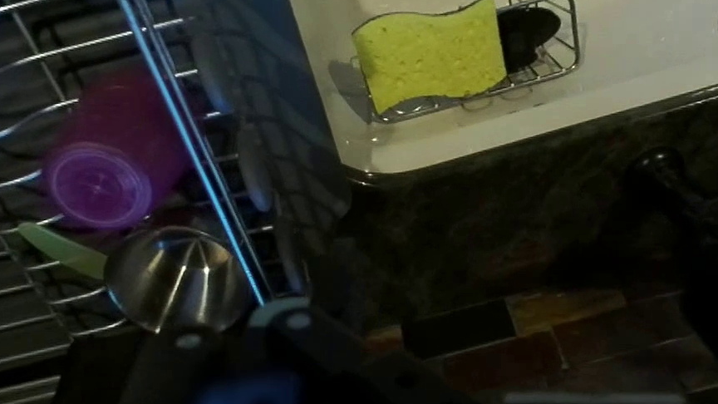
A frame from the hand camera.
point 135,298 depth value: 16.1 inches
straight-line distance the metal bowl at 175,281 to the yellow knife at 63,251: 2.8 inches
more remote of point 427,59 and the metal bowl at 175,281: Point 427,59
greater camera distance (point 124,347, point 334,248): Point 334,248
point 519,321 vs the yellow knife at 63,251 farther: Point 519,321
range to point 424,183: 19.4 inches
